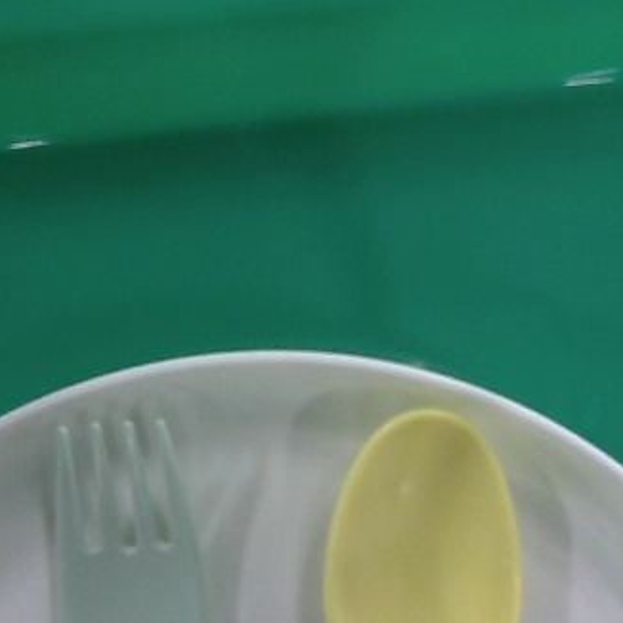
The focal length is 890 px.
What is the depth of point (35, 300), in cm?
16.0
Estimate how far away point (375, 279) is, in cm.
16.2
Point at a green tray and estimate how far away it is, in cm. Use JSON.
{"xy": [612, 153], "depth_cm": 16.3}
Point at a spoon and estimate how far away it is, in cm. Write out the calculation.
Pixel: (425, 539)
Endpoints: (325, 584), (520, 584)
Apparent size = 520 - 325 = 195 px
True size ≈ 3.3 cm
Distance = focal length * true size / apparent size = 890 * 3.3 / 195 = 15.1 cm
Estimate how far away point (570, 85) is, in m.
0.162
